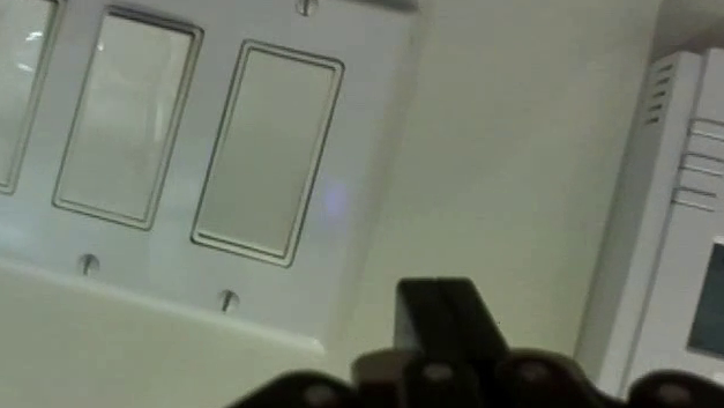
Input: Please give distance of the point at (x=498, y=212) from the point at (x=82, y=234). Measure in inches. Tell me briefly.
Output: Around 5.4 inches, point to point.
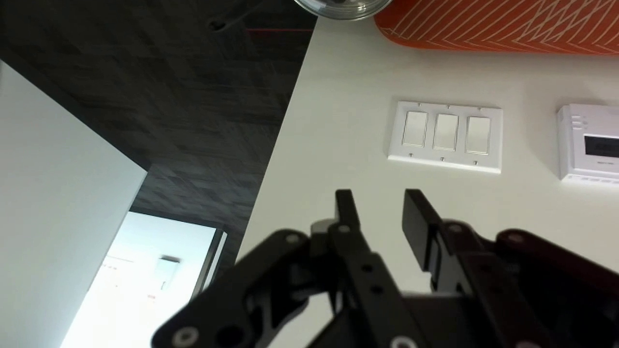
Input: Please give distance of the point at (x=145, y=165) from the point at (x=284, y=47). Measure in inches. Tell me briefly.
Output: Around 124.9 inches, point to point.
